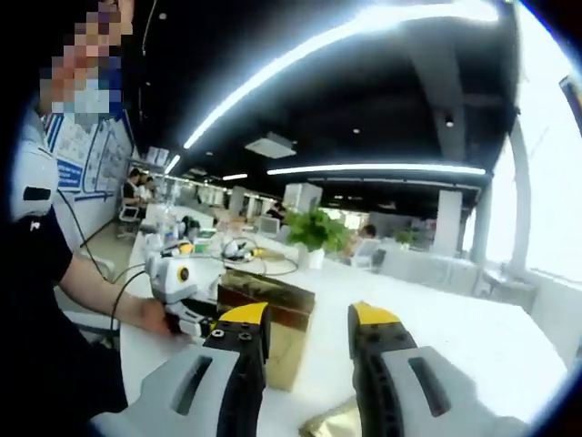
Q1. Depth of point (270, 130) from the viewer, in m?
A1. Around 3.768 metres

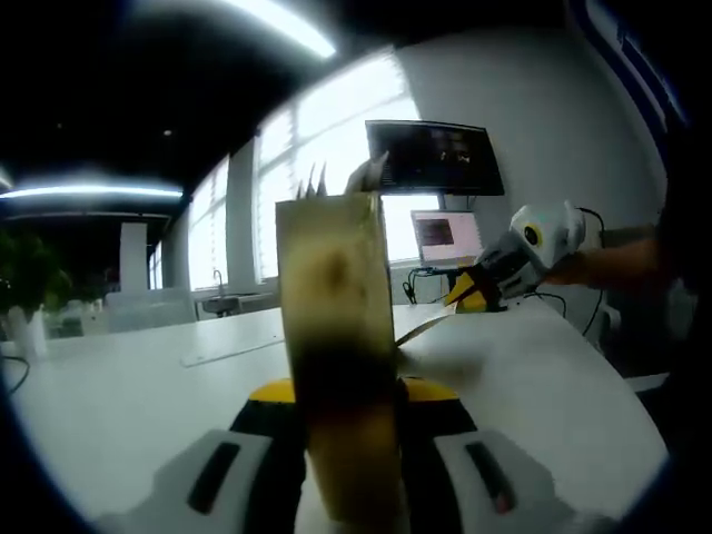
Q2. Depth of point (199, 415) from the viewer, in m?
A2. Around 0.174 metres

